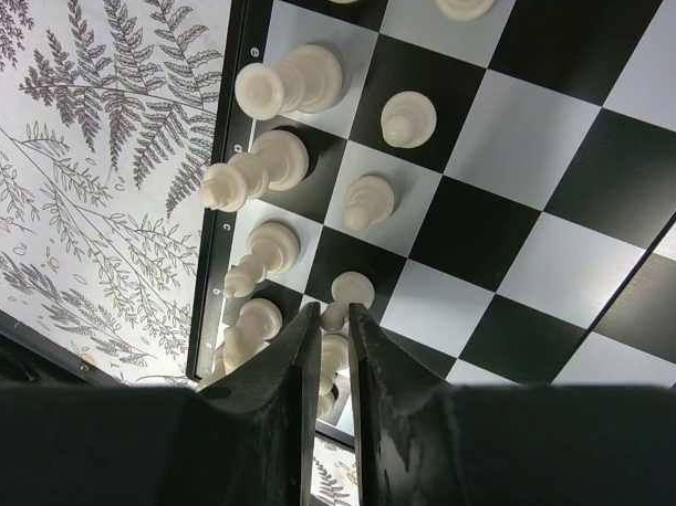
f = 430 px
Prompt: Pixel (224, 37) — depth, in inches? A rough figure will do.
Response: around 6in

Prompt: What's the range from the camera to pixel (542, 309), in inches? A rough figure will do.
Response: around 6in

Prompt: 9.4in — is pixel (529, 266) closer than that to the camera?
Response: yep

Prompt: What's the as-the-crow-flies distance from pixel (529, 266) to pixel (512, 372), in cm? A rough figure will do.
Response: around 4cm

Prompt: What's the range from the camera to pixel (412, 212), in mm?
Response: around 141mm

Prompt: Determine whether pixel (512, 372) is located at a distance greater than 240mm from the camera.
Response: nope

